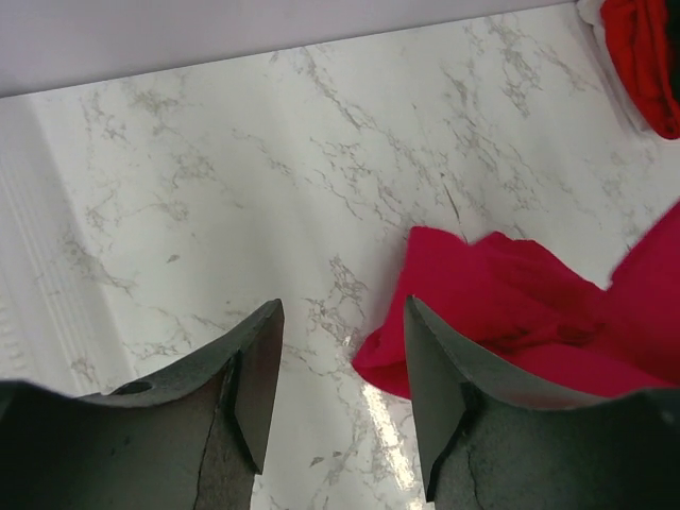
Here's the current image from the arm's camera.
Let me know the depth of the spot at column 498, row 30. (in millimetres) Maybe 525mm.
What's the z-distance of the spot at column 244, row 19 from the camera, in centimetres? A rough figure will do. 37cm or so.
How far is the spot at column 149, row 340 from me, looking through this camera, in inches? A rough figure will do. 14in.
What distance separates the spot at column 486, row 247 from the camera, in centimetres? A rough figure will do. Estimated at 45cm.
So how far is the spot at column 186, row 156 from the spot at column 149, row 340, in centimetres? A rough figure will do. 17cm
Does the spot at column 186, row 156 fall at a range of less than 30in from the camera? yep
